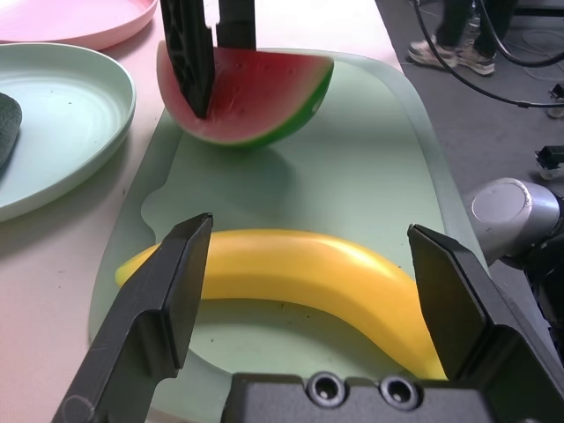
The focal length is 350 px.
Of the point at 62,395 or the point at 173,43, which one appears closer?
the point at 62,395

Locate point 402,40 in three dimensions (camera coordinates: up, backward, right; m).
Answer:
(0.949, -1.895, 0.665)

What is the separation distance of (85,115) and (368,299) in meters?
0.259

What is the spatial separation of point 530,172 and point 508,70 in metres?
0.743

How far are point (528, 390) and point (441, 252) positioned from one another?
0.127 feet

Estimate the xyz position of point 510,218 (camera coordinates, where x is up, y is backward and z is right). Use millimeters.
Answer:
(-6, -396, 263)

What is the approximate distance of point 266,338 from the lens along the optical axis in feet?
0.553

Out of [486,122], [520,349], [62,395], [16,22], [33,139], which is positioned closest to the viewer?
[520,349]

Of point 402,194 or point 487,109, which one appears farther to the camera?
point 487,109

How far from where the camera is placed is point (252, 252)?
0.158 metres

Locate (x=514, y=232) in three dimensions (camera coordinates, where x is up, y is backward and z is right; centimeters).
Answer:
(-2.1, -39.4, 26.6)

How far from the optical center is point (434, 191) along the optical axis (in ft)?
0.777

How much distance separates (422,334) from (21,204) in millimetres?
212

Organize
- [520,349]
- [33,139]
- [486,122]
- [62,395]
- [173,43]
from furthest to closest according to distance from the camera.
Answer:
[486,122]
[33,139]
[173,43]
[62,395]
[520,349]

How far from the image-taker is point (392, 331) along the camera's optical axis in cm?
13.9

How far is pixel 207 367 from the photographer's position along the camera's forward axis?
0.529 feet

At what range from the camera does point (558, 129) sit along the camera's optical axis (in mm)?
1415

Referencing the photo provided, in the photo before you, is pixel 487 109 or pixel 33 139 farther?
pixel 487 109

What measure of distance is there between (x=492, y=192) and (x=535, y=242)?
0.251 feet

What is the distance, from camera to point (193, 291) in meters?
0.102

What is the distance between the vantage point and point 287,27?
0.399 metres

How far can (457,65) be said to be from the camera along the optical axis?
174.3 cm

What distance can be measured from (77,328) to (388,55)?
0.369m
